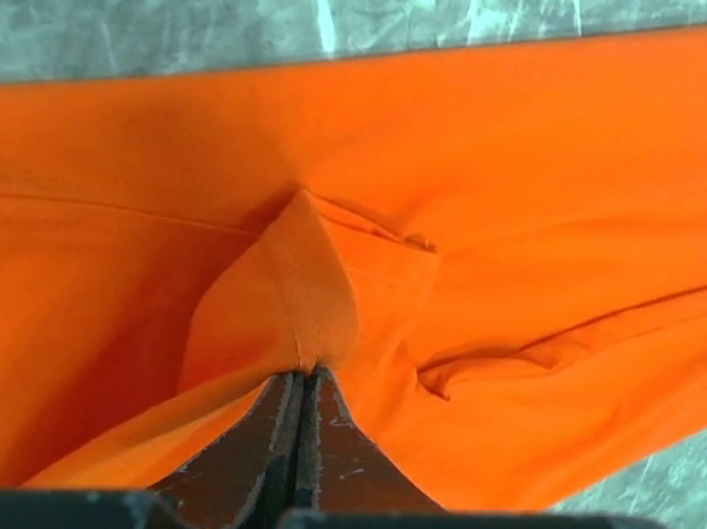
Taking depth into account, the surface at (490, 407) and the surface at (218, 248) are 5.8 inches apart.
From the viewpoint of this photo, the surface at (597, 324) is 12.9 inches away.
Relative to the camera, the surface at (700, 366) sits at a depth of 14.9 inches.
